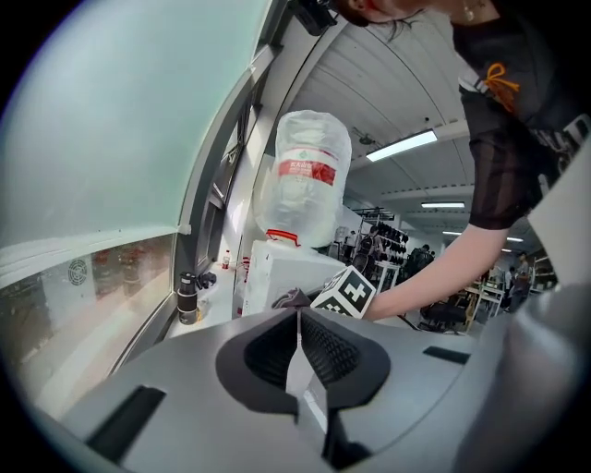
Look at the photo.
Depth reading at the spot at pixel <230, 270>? 4.4 ft
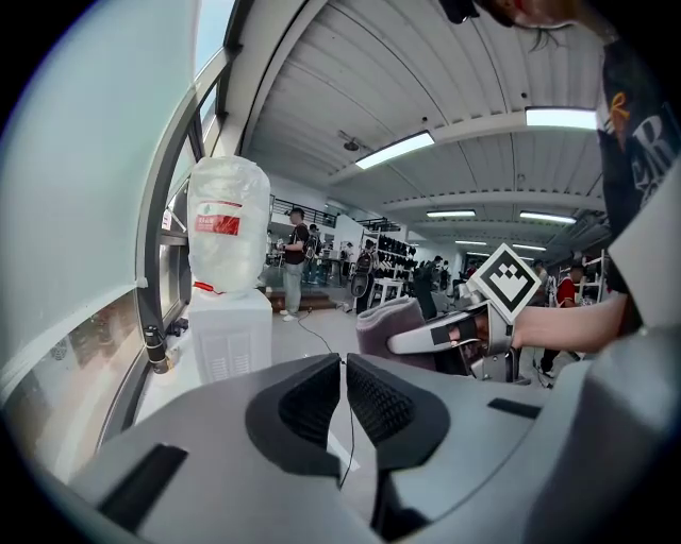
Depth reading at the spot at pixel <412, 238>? 16.5 ft
